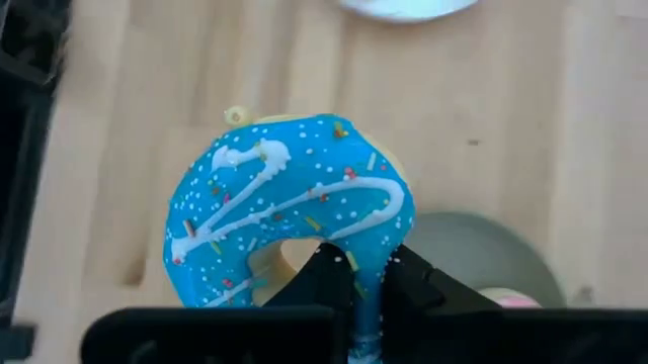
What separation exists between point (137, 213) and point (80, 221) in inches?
1.77

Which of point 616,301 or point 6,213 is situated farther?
point 616,301

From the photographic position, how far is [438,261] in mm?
266

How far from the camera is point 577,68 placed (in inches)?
11.28

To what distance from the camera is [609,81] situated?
28.8 cm

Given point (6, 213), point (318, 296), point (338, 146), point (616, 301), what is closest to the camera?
point (318, 296)

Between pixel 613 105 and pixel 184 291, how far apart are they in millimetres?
367

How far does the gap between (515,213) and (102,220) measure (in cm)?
33.8

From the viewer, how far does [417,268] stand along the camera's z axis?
0.244 feet

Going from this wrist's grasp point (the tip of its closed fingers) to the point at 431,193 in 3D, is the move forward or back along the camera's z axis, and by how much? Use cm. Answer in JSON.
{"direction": "forward", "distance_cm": 16.3}

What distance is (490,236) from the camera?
0.877 ft

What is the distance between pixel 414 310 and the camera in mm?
61

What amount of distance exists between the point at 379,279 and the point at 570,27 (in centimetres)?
33.5

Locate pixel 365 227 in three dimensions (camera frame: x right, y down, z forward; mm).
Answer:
(10, 11, 82)

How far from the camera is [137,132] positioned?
262mm

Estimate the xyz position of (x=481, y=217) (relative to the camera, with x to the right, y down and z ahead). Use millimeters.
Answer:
(129, 28, 267)

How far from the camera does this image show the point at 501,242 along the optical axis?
269mm

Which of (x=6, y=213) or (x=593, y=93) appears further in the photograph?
(x=593, y=93)

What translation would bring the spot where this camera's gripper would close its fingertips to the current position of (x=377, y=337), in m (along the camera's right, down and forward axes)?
(0.003, 0.020, -0.028)

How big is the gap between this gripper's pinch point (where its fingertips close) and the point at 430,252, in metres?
0.177

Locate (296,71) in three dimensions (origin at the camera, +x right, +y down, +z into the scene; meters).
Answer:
(-0.022, -0.092, 0.272)

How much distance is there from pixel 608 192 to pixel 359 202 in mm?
310

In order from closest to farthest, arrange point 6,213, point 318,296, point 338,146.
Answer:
point 318,296, point 338,146, point 6,213

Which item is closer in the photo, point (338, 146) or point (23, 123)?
point (338, 146)

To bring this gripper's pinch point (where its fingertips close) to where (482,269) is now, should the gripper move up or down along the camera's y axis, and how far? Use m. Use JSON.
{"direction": "down", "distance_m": 0.052}

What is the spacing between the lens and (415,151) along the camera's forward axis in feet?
0.898
